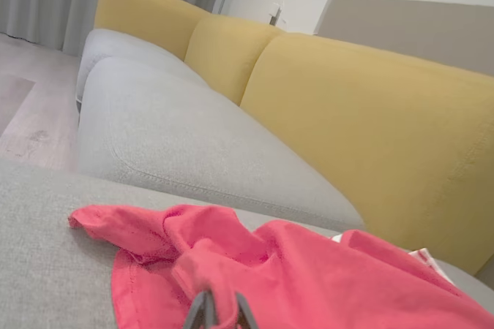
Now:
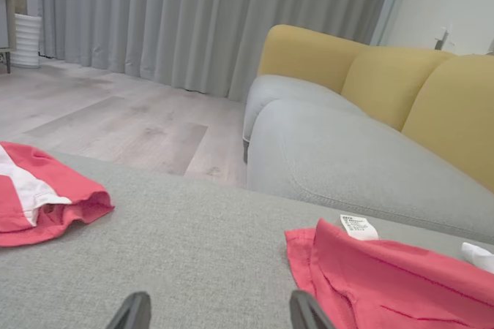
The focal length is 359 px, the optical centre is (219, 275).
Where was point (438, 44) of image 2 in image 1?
[272, 20]
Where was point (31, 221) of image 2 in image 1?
out of view
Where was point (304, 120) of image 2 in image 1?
[135, 83]
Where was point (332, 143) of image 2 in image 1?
[163, 111]
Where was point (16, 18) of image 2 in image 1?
out of view
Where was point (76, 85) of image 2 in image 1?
out of view
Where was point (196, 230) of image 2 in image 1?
out of view
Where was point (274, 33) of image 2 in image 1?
out of view
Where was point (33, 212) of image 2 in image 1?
out of view
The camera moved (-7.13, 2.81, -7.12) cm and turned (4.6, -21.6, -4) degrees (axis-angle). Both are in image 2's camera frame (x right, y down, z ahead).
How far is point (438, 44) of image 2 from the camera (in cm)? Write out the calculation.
Match in image 1: (272, 20)
Lens distortion: too large to triangulate
Depth by eye ≈ 198.4 cm
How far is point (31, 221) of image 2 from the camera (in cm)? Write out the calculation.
Match in image 1: out of view, so can't triangulate
Depth by eye ≈ 27.0 cm
